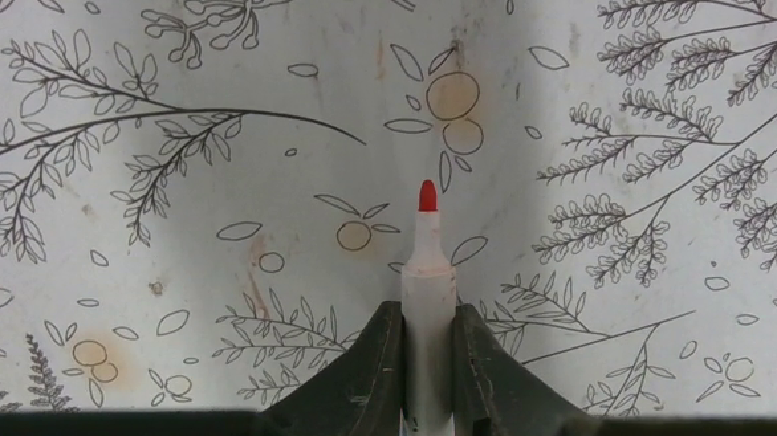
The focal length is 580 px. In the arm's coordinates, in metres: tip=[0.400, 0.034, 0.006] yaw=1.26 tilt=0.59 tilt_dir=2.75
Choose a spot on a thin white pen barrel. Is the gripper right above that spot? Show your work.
Thin white pen barrel: at (427, 277)
Going straight down, the gripper lands at: (429, 318)
Offset right in the picture ~ 0.000 m
Offset up in the picture ~ 0.015 m
Picture right, in the arm's axes = (cos(yaw), sin(yaw)) = (cos(1.26), sin(1.26)) = (0.306, 0.952)
Picture up, in the arm's axes = (-sin(yaw), cos(yaw)) = (-0.952, 0.306)
Move = offset right * picture right + offset up * picture up = 0.000 * (0.306, 0.952) + 0.015 * (-0.952, 0.306) = (-0.014, 0.005) m
Target = tip + move = (0.400, 0.034) + (-0.014, 0.005) = (0.386, 0.039) m
Length of the move = sqrt((-0.014)**2 + 0.005**2) = 0.015 m
Lined up (within 0.02 m)? 0.015 < 0.02, so yes
